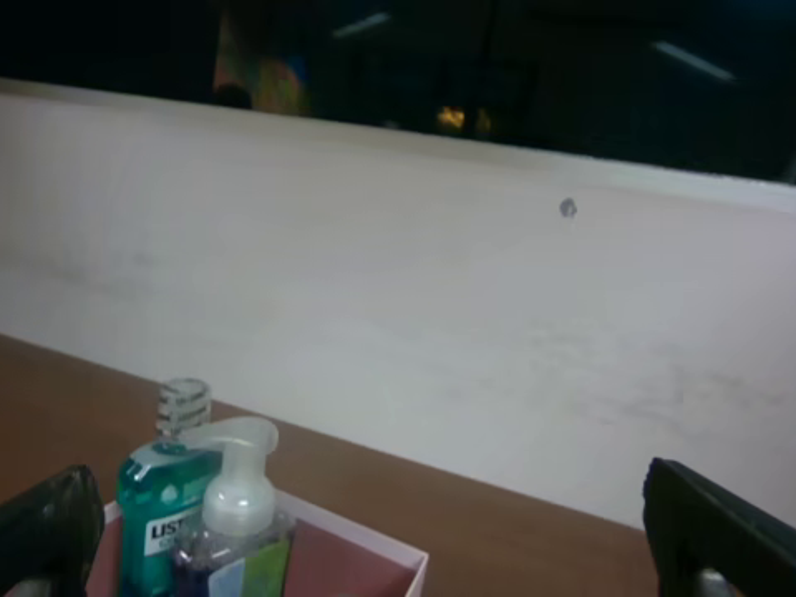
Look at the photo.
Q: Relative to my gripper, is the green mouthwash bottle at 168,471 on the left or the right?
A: left
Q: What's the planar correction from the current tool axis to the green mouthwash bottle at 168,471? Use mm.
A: 120 mm left, 165 mm down
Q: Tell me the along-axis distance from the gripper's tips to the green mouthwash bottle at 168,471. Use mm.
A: 184 mm
